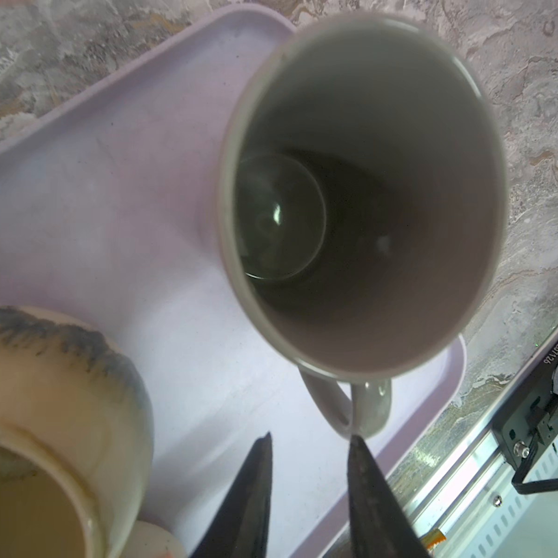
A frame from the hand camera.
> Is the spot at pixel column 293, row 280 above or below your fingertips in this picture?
In the picture, the spot at pixel column 293, row 280 is above the fingertips.
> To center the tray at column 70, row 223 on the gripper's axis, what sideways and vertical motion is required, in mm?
In gripper coordinates, pointing the fingers straight at the tray at column 70, row 223 calls for a shift of 109 millimeters to the left and 42 millimeters up.
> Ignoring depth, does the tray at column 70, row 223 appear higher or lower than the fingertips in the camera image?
In the camera image, the tray at column 70, row 223 appears higher than the fingertips.
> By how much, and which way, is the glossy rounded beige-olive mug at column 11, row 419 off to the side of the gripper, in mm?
The arm's lateral step to align the jaws with the glossy rounded beige-olive mug at column 11, row 419 is 69 millimeters to the left.
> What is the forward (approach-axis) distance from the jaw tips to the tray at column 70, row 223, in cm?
The forward offset of the tray at column 70, row 223 from the gripper's fingertips along the gripper's pointing direction is 7.8 centimeters.
